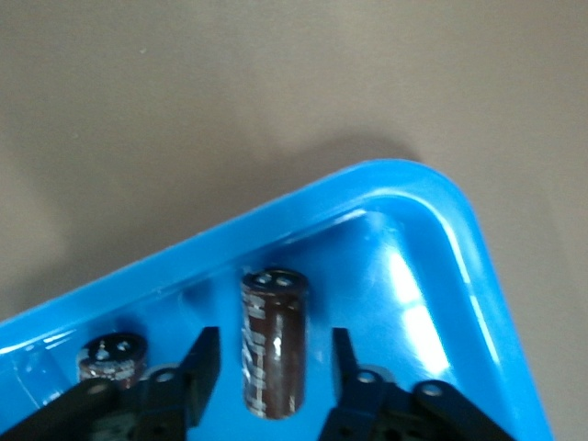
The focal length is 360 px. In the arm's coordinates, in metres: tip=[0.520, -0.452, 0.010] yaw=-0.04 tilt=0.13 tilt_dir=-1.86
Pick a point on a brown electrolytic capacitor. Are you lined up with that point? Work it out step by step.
Brown electrolytic capacitor: pixel (274, 344)
Spot straight below the gripper: (274, 359)
Offset right in the picture ≈ 0.001 m
Offset up in the picture ≈ 0.014 m
Picture right, in the arm's axes = (cos(yaw), sin(yaw)) = (cos(-0.04), sin(-0.04)) = (0.999, -0.040)
Picture up, in the arm's axes = (-sin(yaw), cos(yaw)) = (0.040, 0.999)
Move = offset right × picture right + offset up × picture up = 0.001 × (0.999, -0.040) + 0.014 × (0.040, 0.999) = (0.002, 0.014) m
Goal = tip + move = (0.520, -0.452) + (0.002, 0.014) = (0.522, -0.438) m
Distance to move = √(0.002² + 0.014²) = 0.014 m
Lined up (within 0.02 m)? 0.014 < 0.02, so yes
